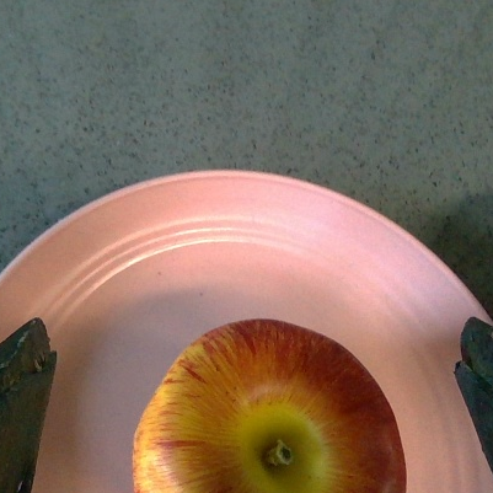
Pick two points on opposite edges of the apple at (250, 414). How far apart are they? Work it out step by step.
True span: about 6.4 cm
Opposite edges: (143, 414), (394, 414)
Apparent span = 394 - 143 = 251 px
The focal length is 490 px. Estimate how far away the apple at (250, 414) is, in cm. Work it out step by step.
Distance from the camera = focal length * true span / apparent span = 490 * 6.4 / 251 = 12.5 cm
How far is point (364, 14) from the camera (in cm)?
31.5
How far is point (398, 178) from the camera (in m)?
0.246
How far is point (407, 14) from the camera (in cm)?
31.8
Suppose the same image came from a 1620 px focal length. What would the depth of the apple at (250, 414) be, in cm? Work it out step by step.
Distance from the camera = focal length * true span / apparent span = 1620 * 6.4 / 251 = 41.3 cm
